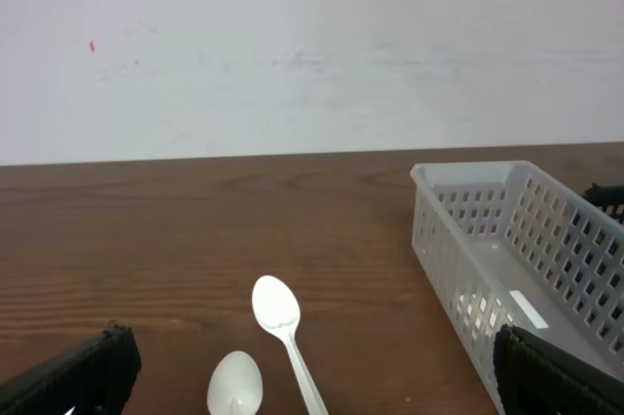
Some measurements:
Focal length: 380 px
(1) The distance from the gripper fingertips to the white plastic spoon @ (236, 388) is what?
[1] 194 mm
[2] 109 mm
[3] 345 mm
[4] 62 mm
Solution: [1]
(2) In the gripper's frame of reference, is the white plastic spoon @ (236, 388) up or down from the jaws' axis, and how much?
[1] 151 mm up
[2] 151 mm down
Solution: [2]
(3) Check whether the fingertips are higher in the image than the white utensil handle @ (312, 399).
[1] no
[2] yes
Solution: [2]
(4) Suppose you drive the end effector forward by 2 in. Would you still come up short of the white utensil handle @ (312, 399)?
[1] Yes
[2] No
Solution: [1]
